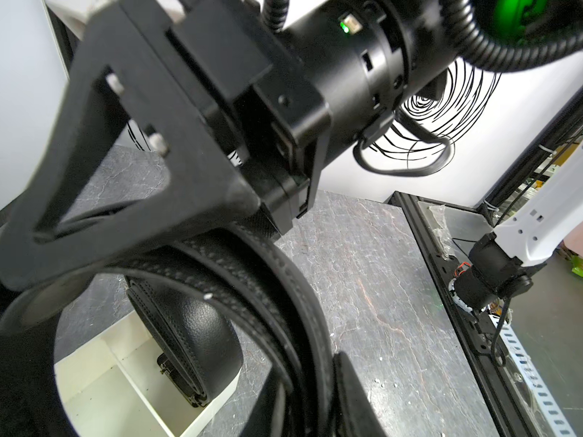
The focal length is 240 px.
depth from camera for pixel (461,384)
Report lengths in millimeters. ~346 mm
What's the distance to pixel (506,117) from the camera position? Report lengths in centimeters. ~55.6 cm
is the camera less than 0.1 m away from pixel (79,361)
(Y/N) N
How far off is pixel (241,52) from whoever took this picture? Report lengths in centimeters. ~7.1 cm
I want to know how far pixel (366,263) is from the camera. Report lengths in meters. ~0.466 m
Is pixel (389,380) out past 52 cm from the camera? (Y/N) N
